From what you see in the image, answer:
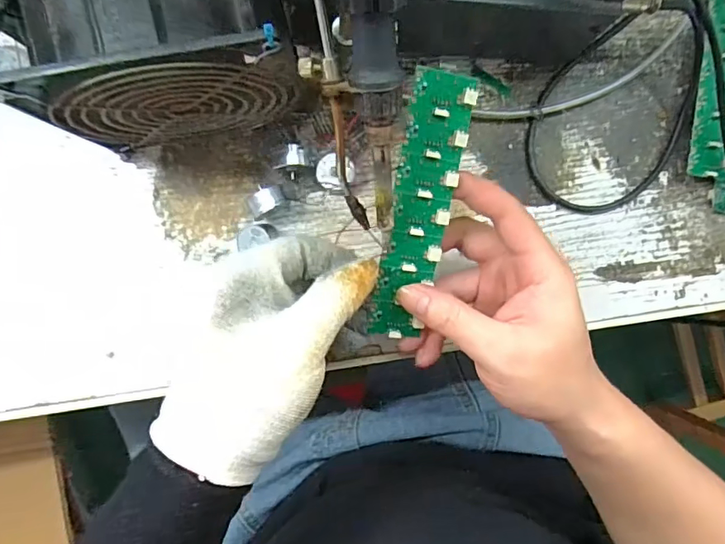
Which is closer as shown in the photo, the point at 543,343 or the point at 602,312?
the point at 543,343

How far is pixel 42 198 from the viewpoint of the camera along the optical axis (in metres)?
0.321

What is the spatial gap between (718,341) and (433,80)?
3.232ft

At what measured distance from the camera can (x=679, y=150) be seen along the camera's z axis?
32.7 cm

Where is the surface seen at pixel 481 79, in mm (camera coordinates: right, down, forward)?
(79, -126, 326)

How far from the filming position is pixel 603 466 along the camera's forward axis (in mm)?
270

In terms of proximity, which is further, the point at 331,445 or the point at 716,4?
the point at 331,445

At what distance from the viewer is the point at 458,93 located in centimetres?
23.9

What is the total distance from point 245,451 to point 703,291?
31.2 cm

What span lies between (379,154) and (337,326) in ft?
0.262

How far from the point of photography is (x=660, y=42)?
327mm

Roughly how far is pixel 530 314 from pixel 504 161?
126 millimetres

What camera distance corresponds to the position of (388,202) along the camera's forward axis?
23.6 cm

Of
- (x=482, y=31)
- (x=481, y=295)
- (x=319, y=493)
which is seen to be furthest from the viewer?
(x=319, y=493)

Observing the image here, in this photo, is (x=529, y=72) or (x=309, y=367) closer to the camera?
(x=309, y=367)

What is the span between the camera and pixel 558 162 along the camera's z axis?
0.330 metres

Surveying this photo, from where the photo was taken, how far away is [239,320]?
22.9 centimetres

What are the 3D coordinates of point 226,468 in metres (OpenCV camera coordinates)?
(-0.057, 0.083, 0.220)

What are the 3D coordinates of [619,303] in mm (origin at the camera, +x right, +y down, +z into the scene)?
(175, 21, 329)

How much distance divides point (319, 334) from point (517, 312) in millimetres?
101

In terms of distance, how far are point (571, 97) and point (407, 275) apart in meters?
0.178

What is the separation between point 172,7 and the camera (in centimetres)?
20.9

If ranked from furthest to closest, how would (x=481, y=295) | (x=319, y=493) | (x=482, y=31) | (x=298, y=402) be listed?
1. (x=319, y=493)
2. (x=482, y=31)
3. (x=481, y=295)
4. (x=298, y=402)
